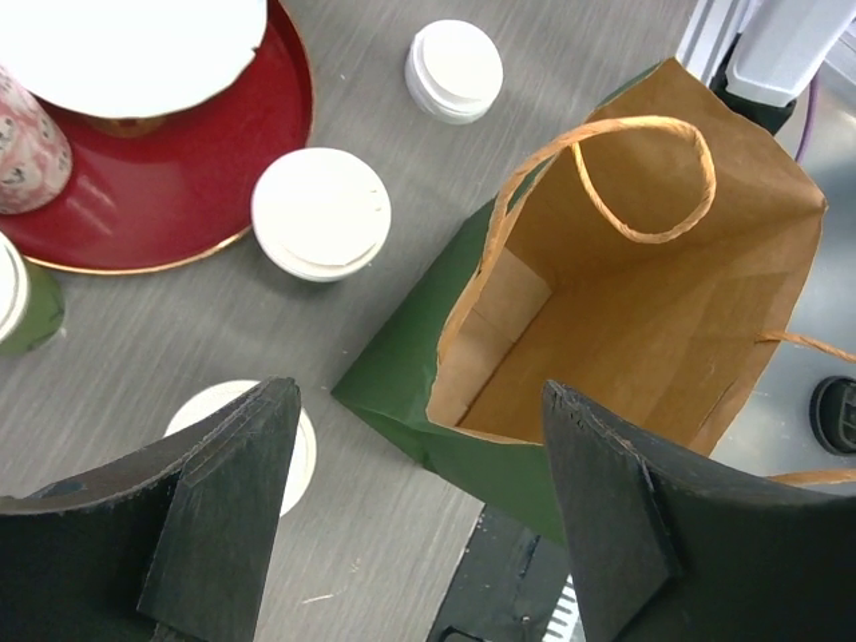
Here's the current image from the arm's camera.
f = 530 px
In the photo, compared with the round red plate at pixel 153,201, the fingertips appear lower.
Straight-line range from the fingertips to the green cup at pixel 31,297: 28.7 cm.
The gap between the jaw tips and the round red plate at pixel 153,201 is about 36.2 cm.
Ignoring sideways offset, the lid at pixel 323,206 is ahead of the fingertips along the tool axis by 19.3 cm.
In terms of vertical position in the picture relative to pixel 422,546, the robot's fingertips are further up.
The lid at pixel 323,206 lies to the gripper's left.
